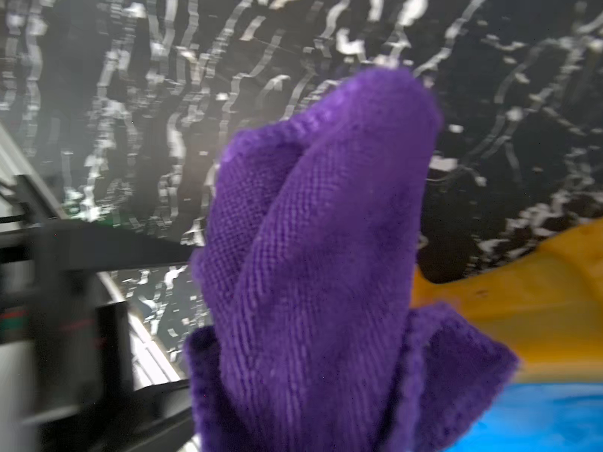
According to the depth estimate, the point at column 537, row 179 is 0.12 m from the camera.
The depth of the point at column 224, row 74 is 0.18 m.
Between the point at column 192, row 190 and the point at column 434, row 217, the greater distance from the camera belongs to the point at column 192, row 190.
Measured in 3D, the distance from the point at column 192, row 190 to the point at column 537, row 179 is 0.22 m.
